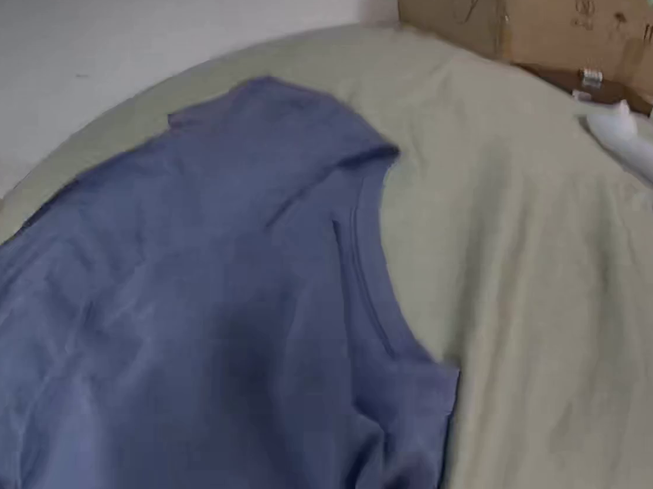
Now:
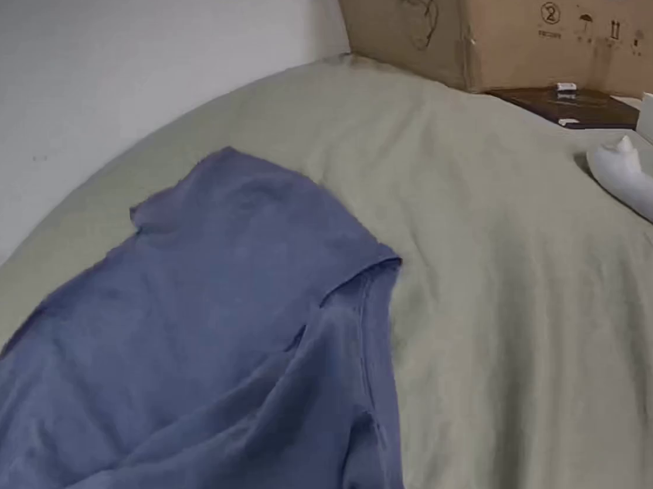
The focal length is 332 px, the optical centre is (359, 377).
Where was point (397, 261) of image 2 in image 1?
[396, 151]
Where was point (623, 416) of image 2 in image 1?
[581, 288]
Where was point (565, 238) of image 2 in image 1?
[550, 163]
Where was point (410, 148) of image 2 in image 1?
[429, 89]
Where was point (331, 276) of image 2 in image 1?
[337, 157]
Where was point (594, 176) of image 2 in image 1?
[591, 132]
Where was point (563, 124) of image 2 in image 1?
[576, 96]
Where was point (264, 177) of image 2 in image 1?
[295, 95]
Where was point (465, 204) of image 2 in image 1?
[465, 128]
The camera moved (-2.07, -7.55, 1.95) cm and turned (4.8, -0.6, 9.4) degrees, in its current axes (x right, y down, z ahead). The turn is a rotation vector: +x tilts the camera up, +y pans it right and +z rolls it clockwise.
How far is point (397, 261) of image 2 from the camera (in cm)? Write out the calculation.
Same point in image 1: (396, 151)
Lens distortion: too large to triangulate
Depth by eye ≈ 20.3 cm
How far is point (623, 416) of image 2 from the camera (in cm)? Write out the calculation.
Same point in image 1: (581, 288)
Lens distortion: too large to triangulate
Depth by eye ≈ 13.6 cm
